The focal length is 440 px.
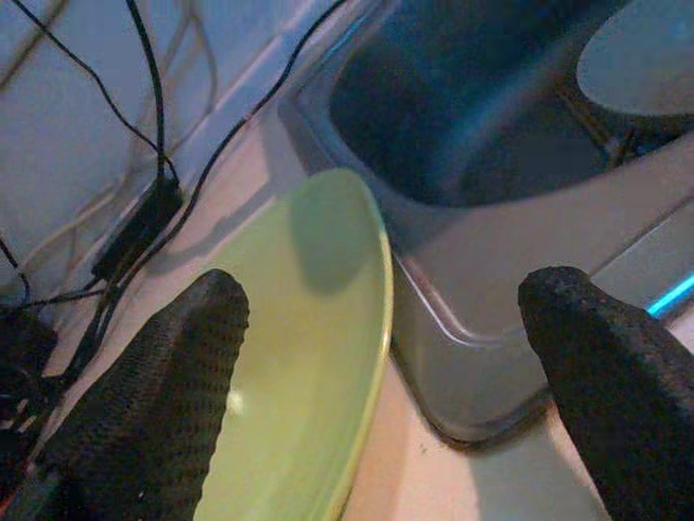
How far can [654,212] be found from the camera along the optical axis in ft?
0.408

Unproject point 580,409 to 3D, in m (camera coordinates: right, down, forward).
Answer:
(0.040, 0.026, 0.076)

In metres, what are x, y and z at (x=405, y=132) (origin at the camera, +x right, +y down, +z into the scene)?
(0.054, -0.124, 0.424)

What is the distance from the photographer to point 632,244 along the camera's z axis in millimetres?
123

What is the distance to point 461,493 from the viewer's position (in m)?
0.118

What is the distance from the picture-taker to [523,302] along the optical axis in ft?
0.311

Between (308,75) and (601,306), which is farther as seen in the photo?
(308,75)

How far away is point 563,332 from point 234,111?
48.5cm

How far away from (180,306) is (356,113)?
1.111 ft

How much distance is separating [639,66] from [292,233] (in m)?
0.300

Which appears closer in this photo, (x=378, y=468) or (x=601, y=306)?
(x=601, y=306)

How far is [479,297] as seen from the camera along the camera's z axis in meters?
0.148

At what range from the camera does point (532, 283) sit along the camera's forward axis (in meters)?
0.090

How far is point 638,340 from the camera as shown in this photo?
0.063 m

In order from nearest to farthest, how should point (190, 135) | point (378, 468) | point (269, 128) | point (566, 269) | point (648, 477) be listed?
point (648, 477), point (566, 269), point (378, 468), point (269, 128), point (190, 135)

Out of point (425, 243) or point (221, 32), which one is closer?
point (425, 243)

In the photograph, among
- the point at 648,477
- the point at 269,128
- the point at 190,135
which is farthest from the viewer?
the point at 190,135

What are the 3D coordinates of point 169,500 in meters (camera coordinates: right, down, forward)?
(-0.027, 0.036, 0.066)

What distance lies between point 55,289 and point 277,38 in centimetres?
41.6

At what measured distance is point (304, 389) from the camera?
0.574 feet

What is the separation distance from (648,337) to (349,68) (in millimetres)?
387

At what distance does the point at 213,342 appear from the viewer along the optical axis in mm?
82
